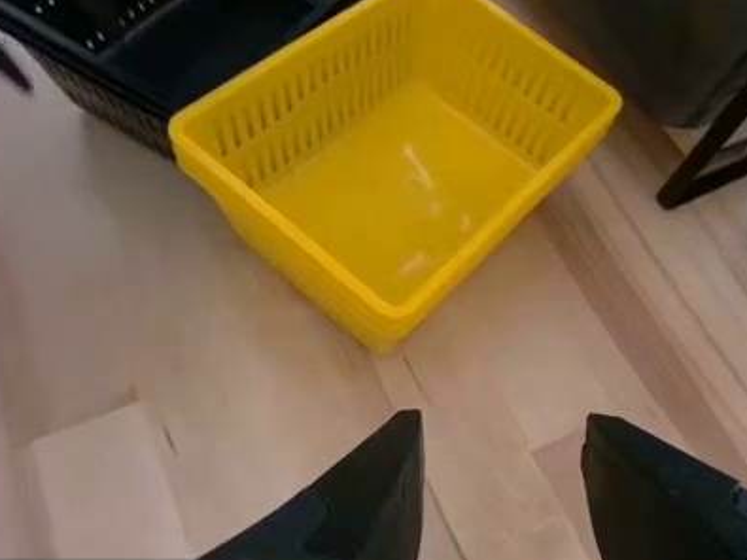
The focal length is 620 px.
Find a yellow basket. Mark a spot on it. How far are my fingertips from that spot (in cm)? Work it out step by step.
Where the fingertips would meet: pixel (514, 432), depth ≈ 10.9 cm
Yellow basket: pixel (401, 163), depth ≈ 31.5 cm
Ahead = object depth − fingertip depth = 31.5 − 10.9 = 20.6 cm
Right of the fingertips ≈ -3.8 cm
Down from the fingertips ≈ -10.3 cm
Total distance = √(ahead² + right² + down²) = √(20.6² + (-3.8)² + (-10.3)²) = 23.3 cm
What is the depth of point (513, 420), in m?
0.270
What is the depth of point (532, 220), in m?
0.321
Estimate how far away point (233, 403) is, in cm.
25.1
